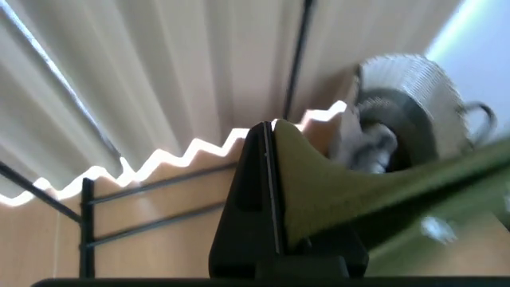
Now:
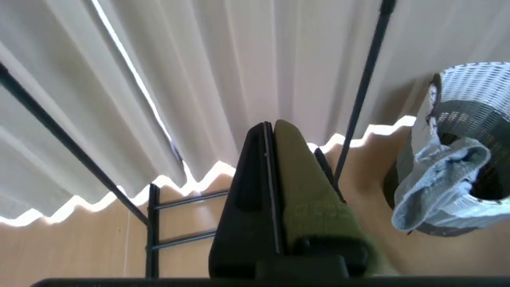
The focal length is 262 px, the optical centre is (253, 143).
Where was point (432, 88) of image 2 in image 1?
[356, 78]
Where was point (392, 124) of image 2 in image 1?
[327, 109]
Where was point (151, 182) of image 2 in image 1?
[82, 175]
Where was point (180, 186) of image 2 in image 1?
[116, 177]
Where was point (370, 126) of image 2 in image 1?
[308, 111]
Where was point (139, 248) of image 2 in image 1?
[70, 247]
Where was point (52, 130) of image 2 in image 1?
out of view
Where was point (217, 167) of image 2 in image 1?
[156, 155]
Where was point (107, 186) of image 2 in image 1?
[21, 185]
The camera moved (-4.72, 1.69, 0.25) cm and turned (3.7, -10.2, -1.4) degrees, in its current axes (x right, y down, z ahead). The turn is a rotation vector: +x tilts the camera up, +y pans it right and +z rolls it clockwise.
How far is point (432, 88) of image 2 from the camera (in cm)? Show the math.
In image 1: (356, 78)
Lens distortion: small
With the camera's turn undone = (356, 78) rotated by (-3.7, 10.2, 1.4) degrees = (414, 94)
Disparity in x = 414 - 432 = -18 px
Pixels from centre = 414 - 253 = 161 px
Depth = (focal length × move right - pixels from centre × move ahead) / disparity = (262 × (-4.72) - 161 × 0.25) / (-18) = (-1236.64 - 40.25) / (-18) = -1276.89 / (-18) = 70.9 cm
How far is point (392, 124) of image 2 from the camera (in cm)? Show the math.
In image 1: (327, 109)
Lens distortion: small
With the camera's turn undone = (327, 109) rotated by (-3.7, 10.2, 1.4) degrees = (381, 127)
Disparity in x = 381 - 392 = -11 px
Pixels from centre = 381 - 253 = 128 px
Depth = (focal length × move right - pixels from centre × move ahead) / disparity = (262 × (-4.72) - 128 × 0.25) / (-11) = (-1236.64 - 32) / (-11) = -1268.64 / (-11) = 115.3 cm
